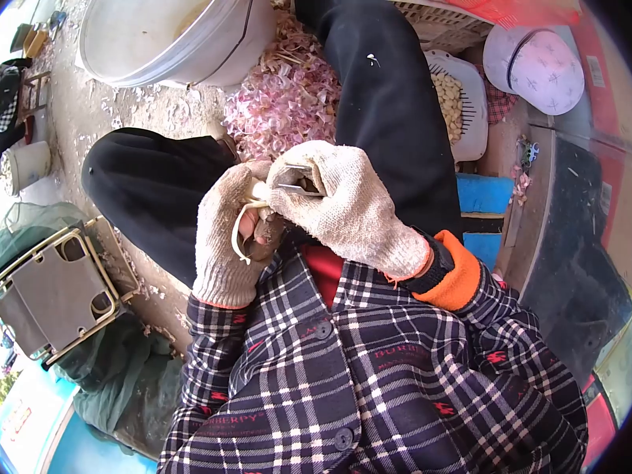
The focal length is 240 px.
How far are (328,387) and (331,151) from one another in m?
0.156

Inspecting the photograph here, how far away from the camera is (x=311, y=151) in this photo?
16.1 centimetres

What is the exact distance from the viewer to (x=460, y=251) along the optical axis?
0.642ft

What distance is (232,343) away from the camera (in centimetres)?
23.1

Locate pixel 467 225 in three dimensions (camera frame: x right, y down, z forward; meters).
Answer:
(0.337, -0.026, 0.466)

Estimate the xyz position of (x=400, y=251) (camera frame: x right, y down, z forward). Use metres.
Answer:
(0.066, 0.011, 0.182)

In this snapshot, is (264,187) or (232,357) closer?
(264,187)

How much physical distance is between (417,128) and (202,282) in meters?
0.266

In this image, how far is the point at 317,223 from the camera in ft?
0.533

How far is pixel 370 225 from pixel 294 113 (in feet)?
1.318

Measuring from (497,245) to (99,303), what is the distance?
1.586m

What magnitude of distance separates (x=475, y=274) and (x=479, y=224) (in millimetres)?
350

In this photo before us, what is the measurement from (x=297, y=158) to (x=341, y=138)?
15.5 cm

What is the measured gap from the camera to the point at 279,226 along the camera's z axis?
8.55 inches

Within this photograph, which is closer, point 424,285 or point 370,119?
point 424,285

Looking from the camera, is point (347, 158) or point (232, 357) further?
point (232, 357)

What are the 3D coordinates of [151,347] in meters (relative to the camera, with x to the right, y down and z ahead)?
(-1.046, 0.721, 1.187)

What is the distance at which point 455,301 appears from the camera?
0.627 ft

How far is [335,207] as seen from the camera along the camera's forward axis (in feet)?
0.528

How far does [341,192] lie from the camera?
16.2 centimetres

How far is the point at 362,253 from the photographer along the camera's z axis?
17.6 centimetres

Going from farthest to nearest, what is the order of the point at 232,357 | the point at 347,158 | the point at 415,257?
the point at 232,357 > the point at 415,257 > the point at 347,158

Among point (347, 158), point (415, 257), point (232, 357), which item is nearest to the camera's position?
point (347, 158)
